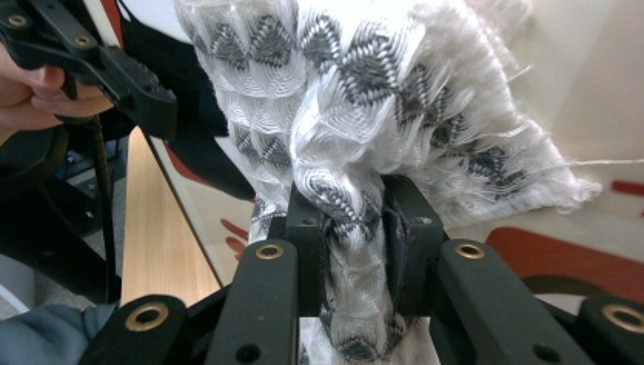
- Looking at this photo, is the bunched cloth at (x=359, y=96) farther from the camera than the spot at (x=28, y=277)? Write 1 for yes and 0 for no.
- 0
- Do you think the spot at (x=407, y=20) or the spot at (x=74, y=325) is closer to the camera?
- Of the spot at (x=407, y=20) and the spot at (x=74, y=325), the lower depth value goes to the spot at (x=407, y=20).
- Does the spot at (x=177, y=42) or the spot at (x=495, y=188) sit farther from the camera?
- When the spot at (x=177, y=42) and the spot at (x=495, y=188) are compared by camera distance, the farther is the spot at (x=177, y=42).
